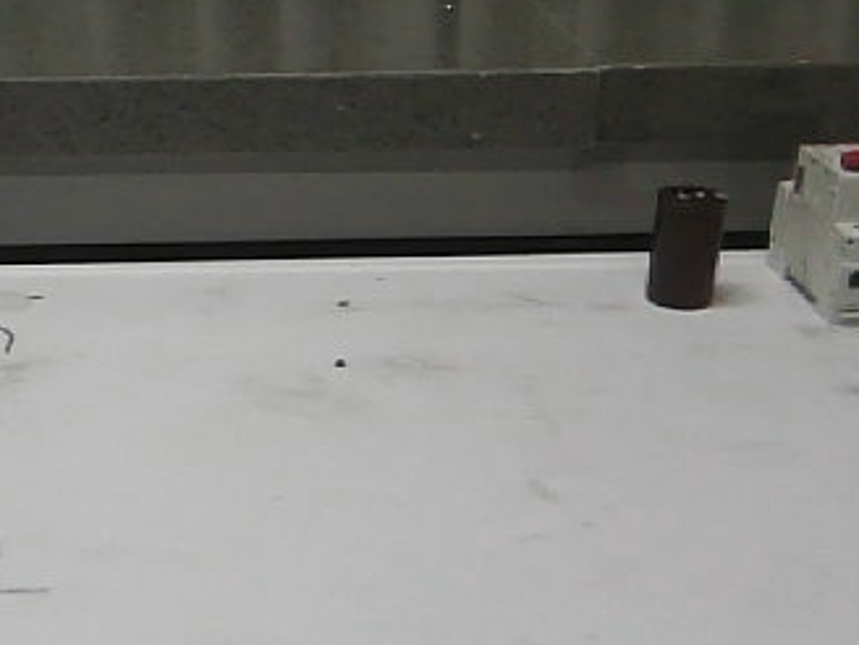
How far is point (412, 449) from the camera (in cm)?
48.3
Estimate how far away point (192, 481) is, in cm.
46.6
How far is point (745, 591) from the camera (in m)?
0.400
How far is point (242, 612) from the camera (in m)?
0.393
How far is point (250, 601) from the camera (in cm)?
39.8
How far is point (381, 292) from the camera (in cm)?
62.6
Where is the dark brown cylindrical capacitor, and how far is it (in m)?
(687, 224), 0.575 m
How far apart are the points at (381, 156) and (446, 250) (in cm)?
6.4
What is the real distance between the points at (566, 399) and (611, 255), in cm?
17.0
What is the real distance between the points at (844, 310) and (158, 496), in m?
0.323
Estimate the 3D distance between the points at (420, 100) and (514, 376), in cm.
15.8
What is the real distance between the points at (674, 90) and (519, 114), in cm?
7.6
